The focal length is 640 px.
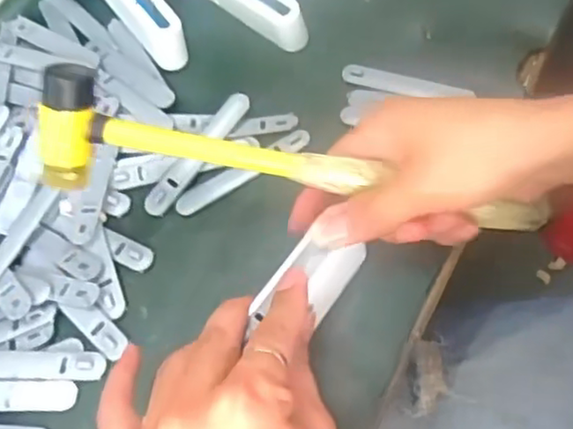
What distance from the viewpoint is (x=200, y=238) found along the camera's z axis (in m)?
0.42

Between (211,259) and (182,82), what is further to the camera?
(182,82)

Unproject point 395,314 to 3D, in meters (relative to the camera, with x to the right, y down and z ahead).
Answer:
(0.063, 0.056, 0.366)

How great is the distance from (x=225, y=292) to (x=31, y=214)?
0.13m

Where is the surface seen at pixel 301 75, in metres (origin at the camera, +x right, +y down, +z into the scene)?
(0.012, -0.103, 0.463)

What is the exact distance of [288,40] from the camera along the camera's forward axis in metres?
0.45

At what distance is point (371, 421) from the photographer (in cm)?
34.6

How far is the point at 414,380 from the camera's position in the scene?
18.14 inches

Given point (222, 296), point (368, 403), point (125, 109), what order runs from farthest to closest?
point (125, 109) > point (222, 296) > point (368, 403)

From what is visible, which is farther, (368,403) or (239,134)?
(239,134)

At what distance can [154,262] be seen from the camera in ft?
1.36

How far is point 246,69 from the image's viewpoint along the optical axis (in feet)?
1.58

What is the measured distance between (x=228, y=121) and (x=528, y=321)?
0.842 feet

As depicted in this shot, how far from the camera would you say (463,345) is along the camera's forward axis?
46.5 cm

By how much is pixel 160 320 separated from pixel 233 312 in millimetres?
89

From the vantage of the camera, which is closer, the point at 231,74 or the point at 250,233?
the point at 250,233

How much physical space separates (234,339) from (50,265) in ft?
0.51

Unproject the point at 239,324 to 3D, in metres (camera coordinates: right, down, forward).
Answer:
(-0.021, 0.052, 0.324)

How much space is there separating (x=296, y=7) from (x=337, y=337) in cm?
22.1

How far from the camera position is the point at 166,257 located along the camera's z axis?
0.42 m

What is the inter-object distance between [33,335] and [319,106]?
22.3 cm

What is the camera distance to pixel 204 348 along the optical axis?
11.99 inches

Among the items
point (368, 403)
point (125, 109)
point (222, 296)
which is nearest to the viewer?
point (368, 403)
